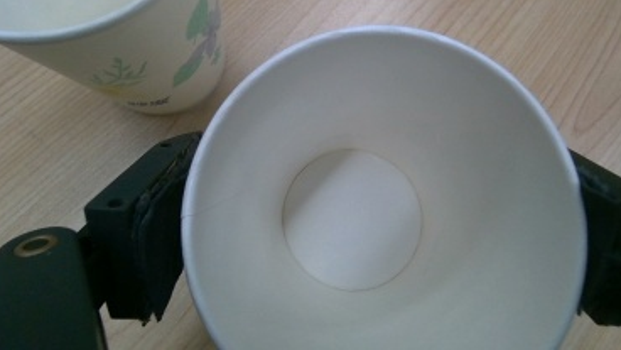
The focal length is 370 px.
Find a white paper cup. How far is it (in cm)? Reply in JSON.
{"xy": [355, 224], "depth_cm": 13.3}
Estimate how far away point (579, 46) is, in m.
0.170
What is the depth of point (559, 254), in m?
0.072
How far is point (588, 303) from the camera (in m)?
0.071
